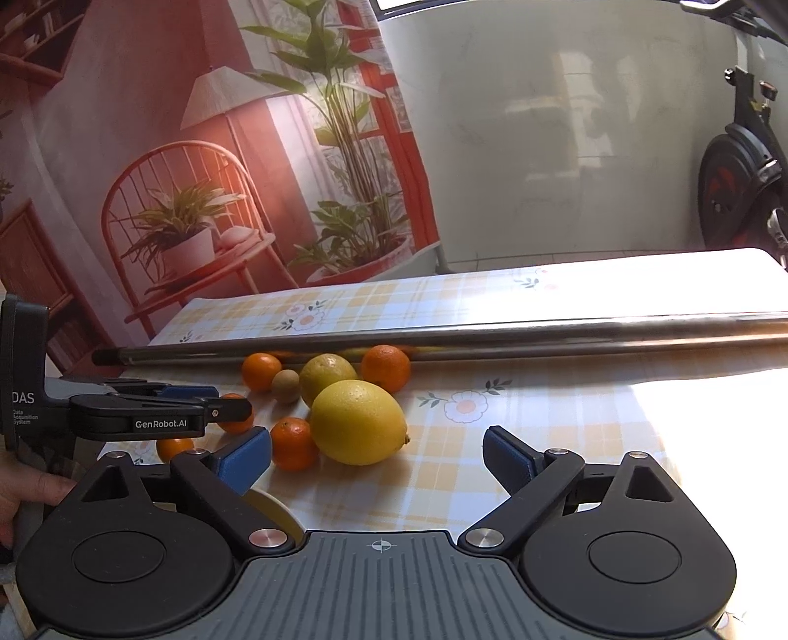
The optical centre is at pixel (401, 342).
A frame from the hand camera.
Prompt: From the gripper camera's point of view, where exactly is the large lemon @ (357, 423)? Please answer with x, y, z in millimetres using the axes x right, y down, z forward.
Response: -12, 47, 214

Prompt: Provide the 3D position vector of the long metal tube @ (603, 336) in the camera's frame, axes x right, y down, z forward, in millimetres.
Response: 164, -6, 232

